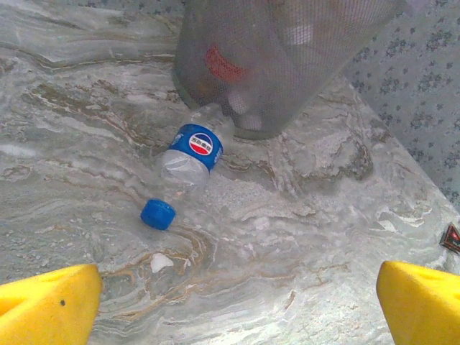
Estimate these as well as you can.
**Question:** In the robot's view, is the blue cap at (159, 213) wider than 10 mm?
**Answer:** yes

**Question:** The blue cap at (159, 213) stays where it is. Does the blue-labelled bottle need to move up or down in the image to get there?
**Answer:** down

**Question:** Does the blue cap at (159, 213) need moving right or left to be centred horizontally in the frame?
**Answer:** right

